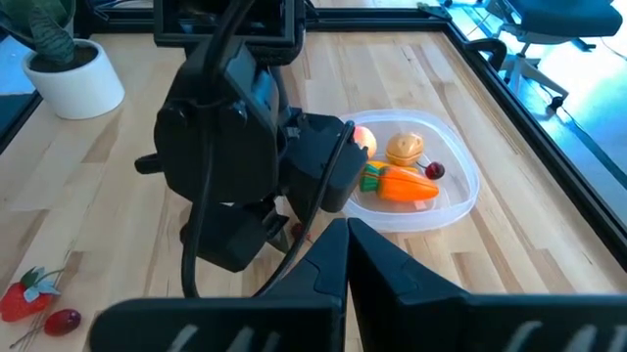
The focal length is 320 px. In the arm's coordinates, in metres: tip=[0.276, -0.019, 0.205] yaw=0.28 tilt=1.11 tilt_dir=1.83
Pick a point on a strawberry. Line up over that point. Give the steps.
Strawberry: at (21, 295)
Spot straight below the gripper: below the picture
Offset right in the picture ≈ -0.259 m
Offset up in the picture ≈ 0.050 m
Picture right, in the arm's axes = (cos(yaw), sin(yaw)) = (cos(0.28), sin(0.28)) = (0.961, 0.276)
Picture up, in the arm's axes = (-sin(yaw), cos(yaw)) = (-0.276, 0.961)
Move = offset right × picture right + offset up × picture up = -0.259 × (0.961, 0.276) + 0.050 × (-0.276, 0.961) = (-0.263, -0.023) m
New position = tip + move = (0.276, -0.019) + (-0.263, -0.023) = (0.013, -0.042) m
Distance to move = √((-0.263)² + (-0.023)²) = 0.264 m
Lined up before moving (within 0.02 m)? 0.264 ≥ 0.02, so no
